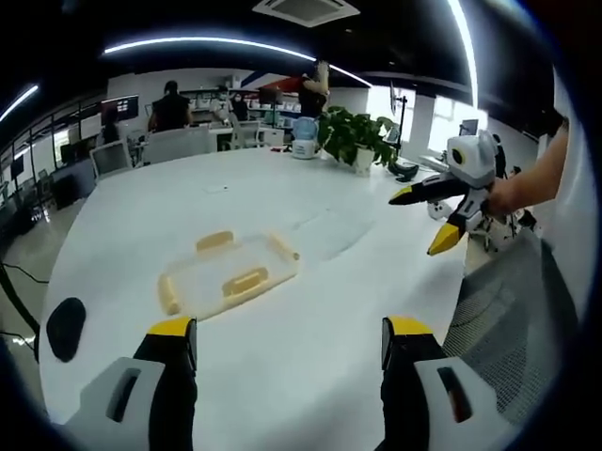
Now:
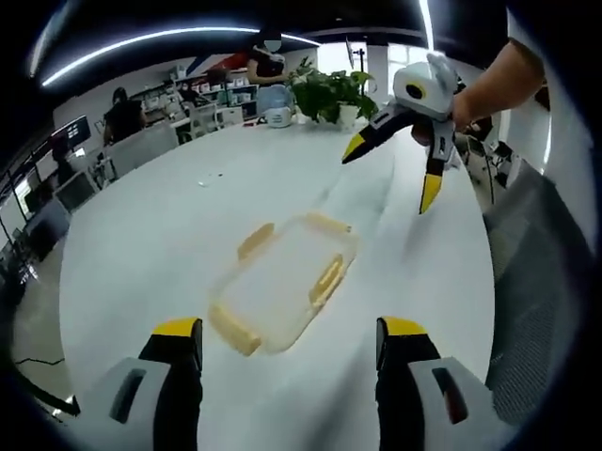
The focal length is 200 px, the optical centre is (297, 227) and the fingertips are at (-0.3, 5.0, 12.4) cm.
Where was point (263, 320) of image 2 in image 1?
[189, 296]
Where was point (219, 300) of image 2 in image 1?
[171, 274]
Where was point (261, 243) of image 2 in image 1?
[219, 246]
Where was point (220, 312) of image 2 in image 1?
[165, 280]
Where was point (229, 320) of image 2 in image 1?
[167, 287]
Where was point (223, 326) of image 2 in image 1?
[162, 290]
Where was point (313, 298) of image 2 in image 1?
[227, 291]
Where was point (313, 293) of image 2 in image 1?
[227, 288]
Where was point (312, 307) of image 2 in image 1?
[226, 299]
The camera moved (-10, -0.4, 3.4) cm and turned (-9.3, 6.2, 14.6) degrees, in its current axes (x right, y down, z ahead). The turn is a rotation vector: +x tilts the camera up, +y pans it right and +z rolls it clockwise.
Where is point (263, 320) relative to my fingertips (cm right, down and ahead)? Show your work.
In image 1: (189, 296)
Lens distortion: too large to triangulate
Estimated depth ≈ 18.1 cm
Right of the camera ≈ -3.4 cm
Down from the camera ≈ 9.2 cm
From the fingertips = (right, down, depth) - fingertips = (-3.4, 9.2, 18.1) - (-0.3, 5.0, 12.4) = (-3.1, 4.2, 5.7) cm
Between the fingers? no
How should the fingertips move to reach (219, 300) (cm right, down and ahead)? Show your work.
In image 1: (171, 274)
Lens distortion: too large to triangulate
Estimated depth ≈ 19.9 cm
Right of the camera ≈ -8.6 cm
Down from the camera ≈ 8.1 cm
From the fingertips = (right, down, depth) - fingertips = (-8.6, 8.1, 19.9) - (-0.3, 5.0, 12.4) = (-8.3, 3.1, 7.5) cm
Between the fingers? no
